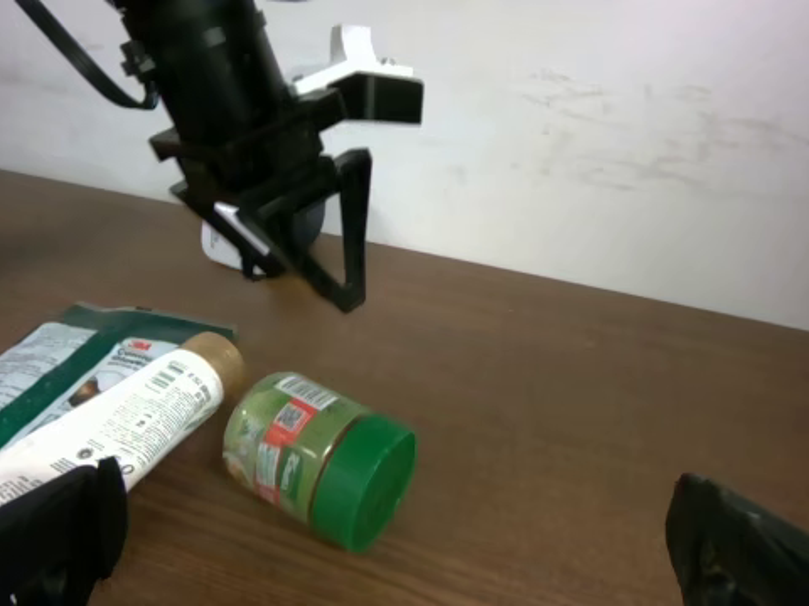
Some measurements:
Prompt: I need the approach-axis distance from the fingertips to the jar near (304,453).
Response: Approx. 136mm.

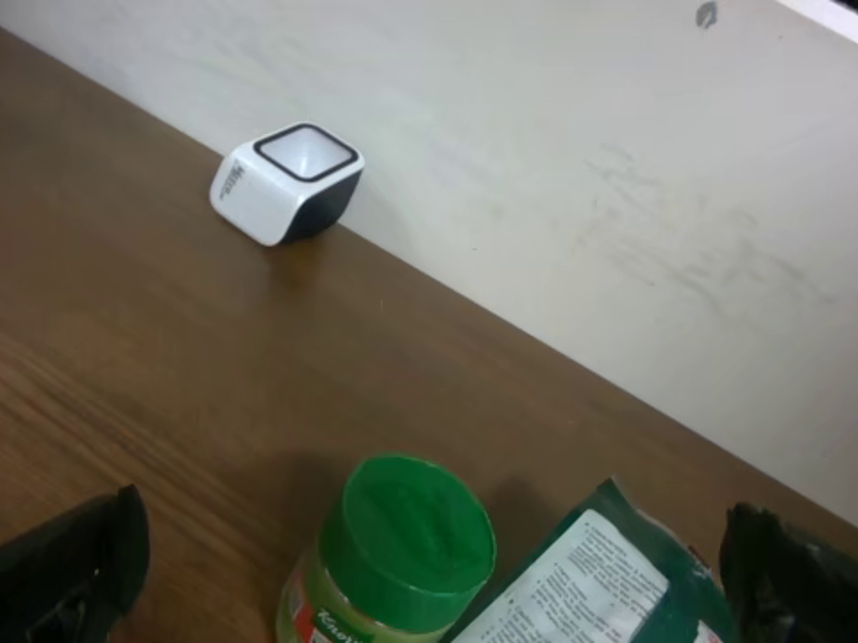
Prompt: I need the approach-axis distance from the fingertips to the jar near (397,554).
Response: Approx. 79mm.

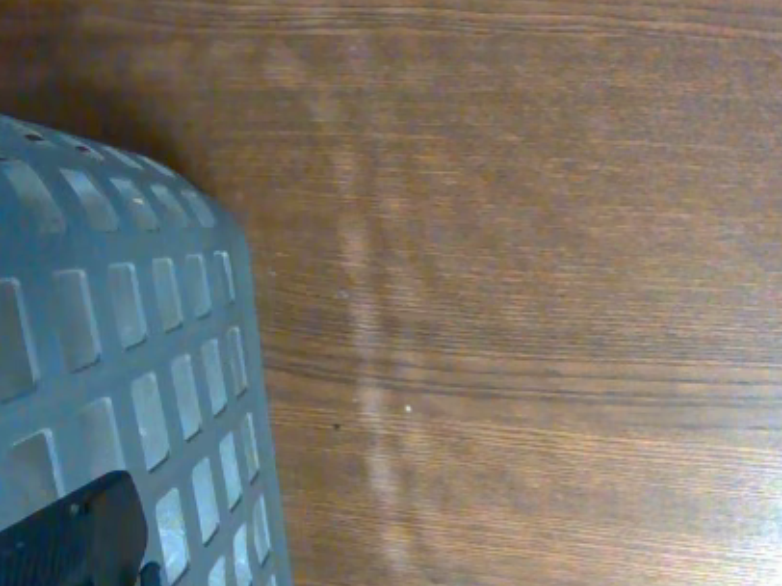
Prompt: I need the approach-axis distance from the fingertips to the grey perforated basket near (37,320).
Response: Approx. 58mm.

